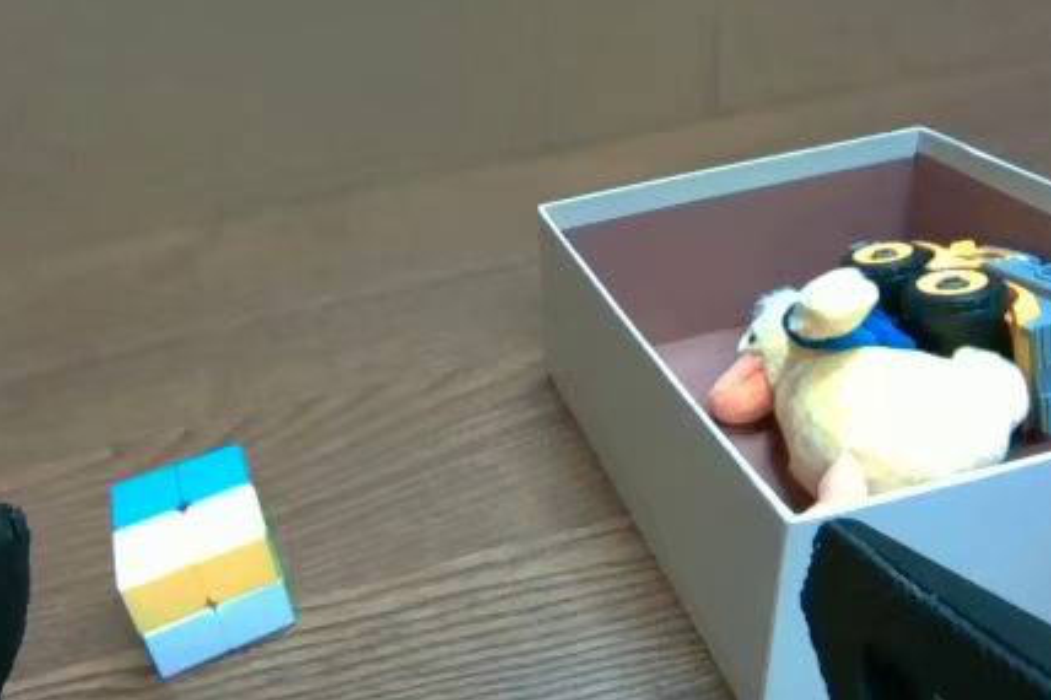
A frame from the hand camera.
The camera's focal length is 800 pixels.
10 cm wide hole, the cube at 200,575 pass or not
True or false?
True.
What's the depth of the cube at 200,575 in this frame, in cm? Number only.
25.9
